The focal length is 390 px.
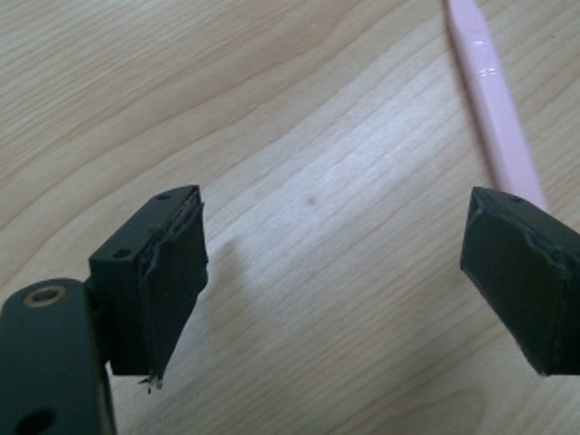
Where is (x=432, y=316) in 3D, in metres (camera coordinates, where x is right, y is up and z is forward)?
(0.044, -0.031, 0.119)

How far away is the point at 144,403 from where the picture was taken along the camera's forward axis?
0.115 m

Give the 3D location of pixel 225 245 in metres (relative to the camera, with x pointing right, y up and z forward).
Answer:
(-0.020, -0.009, 0.127)

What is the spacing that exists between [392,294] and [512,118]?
0.077m

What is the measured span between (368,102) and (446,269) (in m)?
0.064

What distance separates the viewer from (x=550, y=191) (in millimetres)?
129

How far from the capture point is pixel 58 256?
127 millimetres

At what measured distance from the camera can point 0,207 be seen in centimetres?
13.2

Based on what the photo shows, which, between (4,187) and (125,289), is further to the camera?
(4,187)

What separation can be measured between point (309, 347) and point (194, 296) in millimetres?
41

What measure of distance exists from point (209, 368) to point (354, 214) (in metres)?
0.065

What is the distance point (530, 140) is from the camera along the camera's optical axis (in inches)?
5.29

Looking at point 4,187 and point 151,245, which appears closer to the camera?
point 151,245

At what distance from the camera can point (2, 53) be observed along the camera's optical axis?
148mm

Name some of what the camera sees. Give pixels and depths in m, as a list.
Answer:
- toothbrush [495,104]: 0.137 m

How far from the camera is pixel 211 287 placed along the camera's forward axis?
0.124 meters

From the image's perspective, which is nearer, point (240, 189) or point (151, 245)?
point (151, 245)

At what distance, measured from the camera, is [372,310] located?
0.120m
